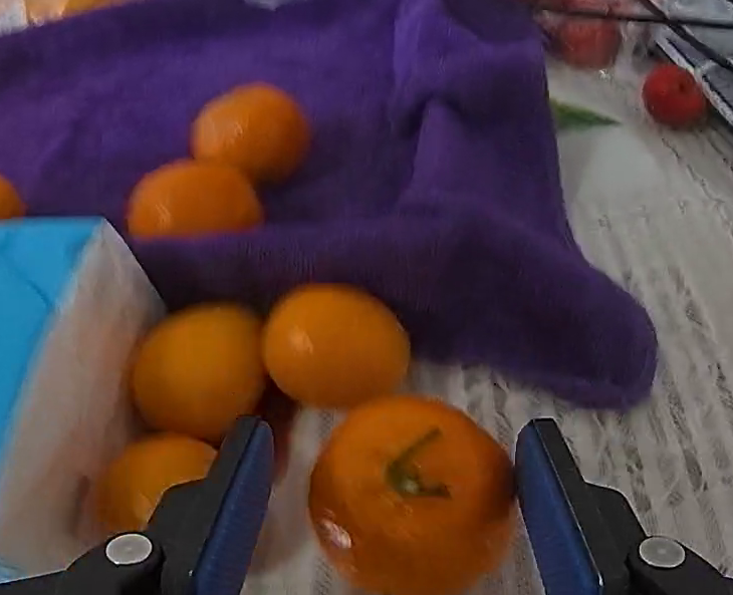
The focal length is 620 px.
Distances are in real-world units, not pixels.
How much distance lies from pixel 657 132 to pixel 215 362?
0.193m

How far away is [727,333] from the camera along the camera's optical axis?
0.523 ft

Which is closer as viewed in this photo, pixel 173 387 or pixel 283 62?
pixel 173 387

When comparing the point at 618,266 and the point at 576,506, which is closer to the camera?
the point at 576,506

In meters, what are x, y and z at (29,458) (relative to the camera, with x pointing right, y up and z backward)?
(-0.068, -0.032, -0.108)

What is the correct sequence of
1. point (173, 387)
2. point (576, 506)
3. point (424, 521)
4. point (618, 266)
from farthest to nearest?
point (618, 266) → point (173, 387) → point (424, 521) → point (576, 506)

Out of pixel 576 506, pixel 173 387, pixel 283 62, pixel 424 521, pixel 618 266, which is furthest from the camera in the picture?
pixel 283 62

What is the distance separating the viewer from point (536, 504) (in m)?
0.098

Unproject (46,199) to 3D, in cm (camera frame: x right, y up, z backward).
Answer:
(-14.0, 4.2, -24.3)

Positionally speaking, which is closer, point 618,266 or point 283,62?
point 618,266

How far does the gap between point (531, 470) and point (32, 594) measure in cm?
8.3

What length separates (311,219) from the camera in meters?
0.208

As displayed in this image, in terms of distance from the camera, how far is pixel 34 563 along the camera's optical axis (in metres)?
0.104

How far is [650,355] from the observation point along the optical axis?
0.153 meters

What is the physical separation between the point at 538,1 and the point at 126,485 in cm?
26.7

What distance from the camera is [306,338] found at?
0.149 meters

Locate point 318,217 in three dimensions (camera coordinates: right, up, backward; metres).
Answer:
(-0.016, 0.027, -0.209)

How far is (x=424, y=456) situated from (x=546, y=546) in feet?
0.097

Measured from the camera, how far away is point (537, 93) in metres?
0.184

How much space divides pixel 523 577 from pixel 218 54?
0.288m

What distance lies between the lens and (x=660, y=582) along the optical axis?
0.221 ft

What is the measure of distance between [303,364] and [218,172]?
6.9 centimetres

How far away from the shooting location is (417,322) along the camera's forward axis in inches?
6.26
